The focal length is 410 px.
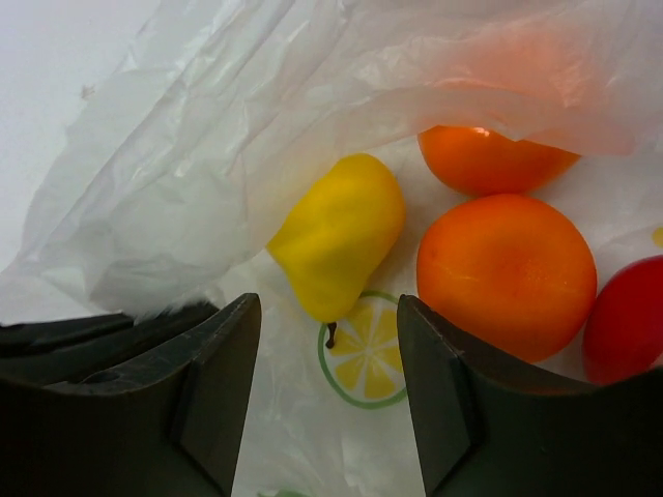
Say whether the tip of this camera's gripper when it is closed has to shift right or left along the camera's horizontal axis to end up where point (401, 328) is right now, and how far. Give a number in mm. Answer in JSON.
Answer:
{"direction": "right", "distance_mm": 26}

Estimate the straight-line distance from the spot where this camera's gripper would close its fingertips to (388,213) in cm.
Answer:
6.0

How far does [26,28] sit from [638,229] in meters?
0.507

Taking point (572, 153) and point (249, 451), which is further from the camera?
point (249, 451)

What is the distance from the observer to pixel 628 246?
7.71 inches

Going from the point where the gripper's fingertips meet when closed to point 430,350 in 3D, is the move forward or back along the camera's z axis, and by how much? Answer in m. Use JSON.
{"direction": "back", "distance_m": 0.047}

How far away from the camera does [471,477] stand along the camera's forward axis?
0.073 meters

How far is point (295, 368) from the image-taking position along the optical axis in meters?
0.248

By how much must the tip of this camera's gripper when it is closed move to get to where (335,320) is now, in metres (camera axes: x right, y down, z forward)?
(0.004, 0.018, 0.065)

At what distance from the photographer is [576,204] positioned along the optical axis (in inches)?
8.06

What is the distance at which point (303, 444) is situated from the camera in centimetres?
24.7

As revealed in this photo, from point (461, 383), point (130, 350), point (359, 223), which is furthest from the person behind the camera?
point (359, 223)

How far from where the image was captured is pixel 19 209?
358mm

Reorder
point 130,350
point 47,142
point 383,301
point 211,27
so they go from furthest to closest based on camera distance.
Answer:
point 47,142 > point 211,27 > point 383,301 > point 130,350

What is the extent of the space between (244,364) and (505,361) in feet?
0.255

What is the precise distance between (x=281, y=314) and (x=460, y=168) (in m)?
0.136

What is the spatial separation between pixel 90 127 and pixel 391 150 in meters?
0.245

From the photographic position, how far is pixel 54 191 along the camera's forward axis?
0.332 metres

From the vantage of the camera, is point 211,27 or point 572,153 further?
point 211,27

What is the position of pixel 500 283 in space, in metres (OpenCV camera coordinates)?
(0.065, 0.014, 0.153)

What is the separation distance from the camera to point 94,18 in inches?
13.61

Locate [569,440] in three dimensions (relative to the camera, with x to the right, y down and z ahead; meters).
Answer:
(0.029, 0.023, 0.048)

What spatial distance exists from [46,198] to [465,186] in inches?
13.10

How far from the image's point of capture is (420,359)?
113 mm

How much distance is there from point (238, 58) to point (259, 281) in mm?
148

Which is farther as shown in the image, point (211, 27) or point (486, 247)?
point (211, 27)

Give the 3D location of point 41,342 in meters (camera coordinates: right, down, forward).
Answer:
(-0.097, 0.032, 0.137)
